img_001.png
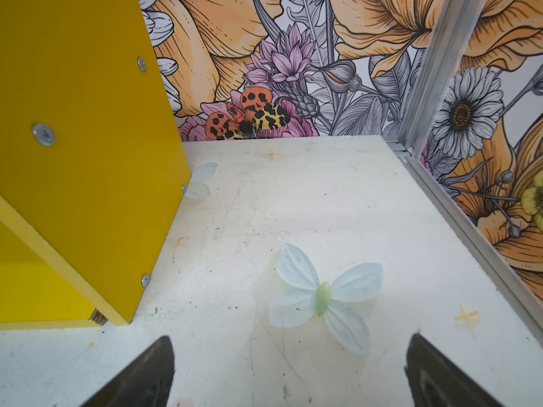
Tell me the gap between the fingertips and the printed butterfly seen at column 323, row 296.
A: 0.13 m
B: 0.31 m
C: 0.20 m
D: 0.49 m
A
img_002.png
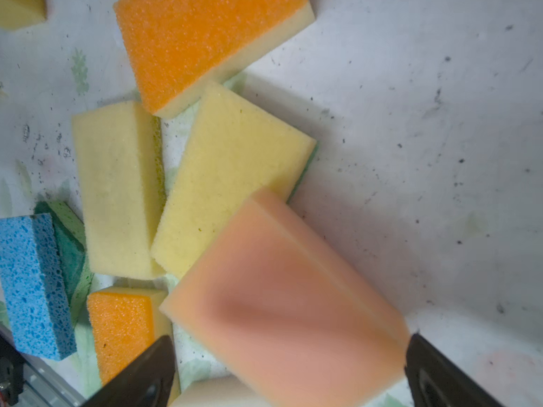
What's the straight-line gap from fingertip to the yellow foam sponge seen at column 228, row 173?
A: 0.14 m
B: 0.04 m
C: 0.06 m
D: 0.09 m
D
